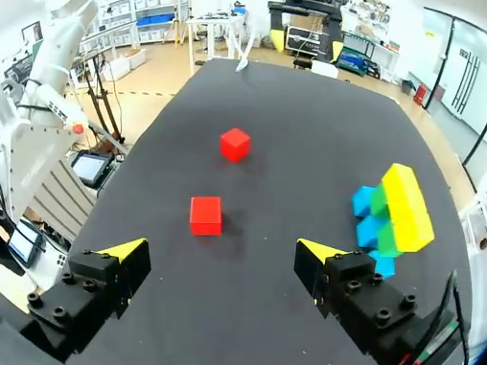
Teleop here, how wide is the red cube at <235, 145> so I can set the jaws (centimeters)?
Approximately 4.0 cm
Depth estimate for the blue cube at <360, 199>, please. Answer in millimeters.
Approximately 220 mm
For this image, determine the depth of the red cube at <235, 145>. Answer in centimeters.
Approximately 25.9 cm
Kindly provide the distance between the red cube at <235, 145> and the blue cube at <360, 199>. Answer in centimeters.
Approximately 18.0 cm
